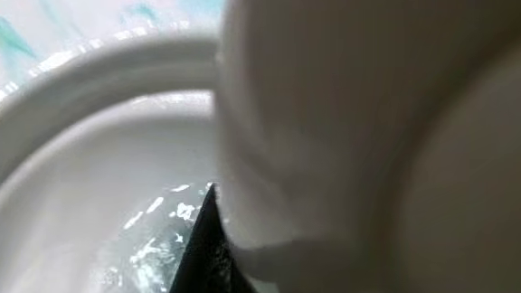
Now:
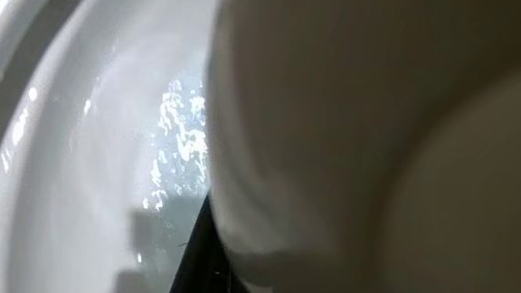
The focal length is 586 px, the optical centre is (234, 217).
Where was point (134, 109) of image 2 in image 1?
out of view
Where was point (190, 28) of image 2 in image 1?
[85, 233]
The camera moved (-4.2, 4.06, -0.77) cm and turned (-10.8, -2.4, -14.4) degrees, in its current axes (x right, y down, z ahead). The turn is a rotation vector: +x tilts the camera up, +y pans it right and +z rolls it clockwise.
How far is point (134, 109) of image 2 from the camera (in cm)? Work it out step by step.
Match in image 1: out of view, so can't triangulate
Depth: about 38.2 cm
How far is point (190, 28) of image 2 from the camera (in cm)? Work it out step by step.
Match in image 1: (85, 233)
Lens distortion: small
Corrected for the turn = (85, 233) rotated by (10.8, 2.4, 14.4) degrees = (123, 88)
Parallax in x = 123 - 190 = -67 px
Pixels from centre = 123 - 234 = -111 px
Depth = (focal length * move right - pixels from centre * move ahead) / parallax = (586 * (-4.2) - (-111) * (-0.77)) / (-67) = (-2461.2 - 85.47) / (-67) = -2546.67 / (-67) = 38.0 cm
